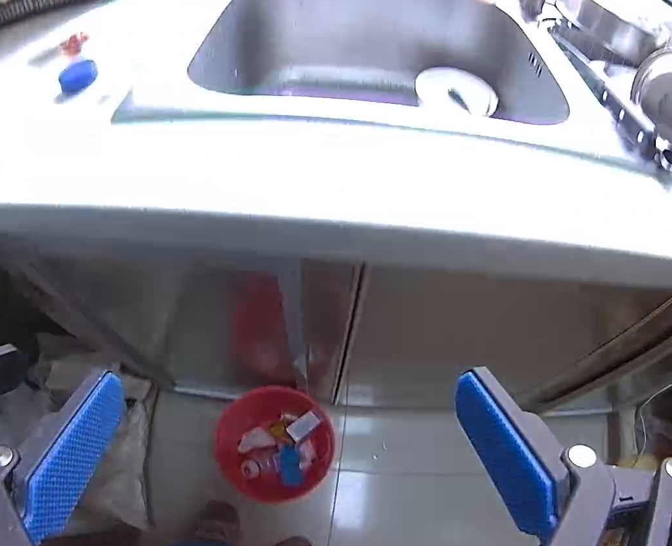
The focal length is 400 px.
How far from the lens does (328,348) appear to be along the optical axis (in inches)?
20.10

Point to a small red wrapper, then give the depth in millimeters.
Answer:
(74, 42), 328 millimeters

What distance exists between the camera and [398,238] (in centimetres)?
23.6

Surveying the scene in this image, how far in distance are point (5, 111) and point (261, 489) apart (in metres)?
0.743

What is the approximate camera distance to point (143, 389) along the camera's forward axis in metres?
0.748

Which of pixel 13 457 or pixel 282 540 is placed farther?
pixel 282 540

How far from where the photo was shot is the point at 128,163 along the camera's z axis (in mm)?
249

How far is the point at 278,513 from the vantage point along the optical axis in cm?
77.7

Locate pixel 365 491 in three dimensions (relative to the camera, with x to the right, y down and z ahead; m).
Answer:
(0.079, 0.503, 0.811)

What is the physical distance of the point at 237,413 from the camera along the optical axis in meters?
0.721

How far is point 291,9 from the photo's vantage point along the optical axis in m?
0.487

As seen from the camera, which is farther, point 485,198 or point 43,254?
point 43,254

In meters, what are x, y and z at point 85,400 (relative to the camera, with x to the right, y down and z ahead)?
(-0.061, 0.033, 0.080)

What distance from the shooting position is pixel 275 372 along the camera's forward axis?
2.100 feet

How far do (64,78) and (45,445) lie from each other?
364mm

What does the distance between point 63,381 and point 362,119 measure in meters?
0.651

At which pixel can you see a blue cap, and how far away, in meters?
(76, 76), 0.278 meters

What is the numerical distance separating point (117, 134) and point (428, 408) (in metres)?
0.852

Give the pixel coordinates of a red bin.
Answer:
(223, 456)

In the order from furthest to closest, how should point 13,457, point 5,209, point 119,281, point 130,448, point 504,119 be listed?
1. point 130,448
2. point 504,119
3. point 119,281
4. point 5,209
5. point 13,457
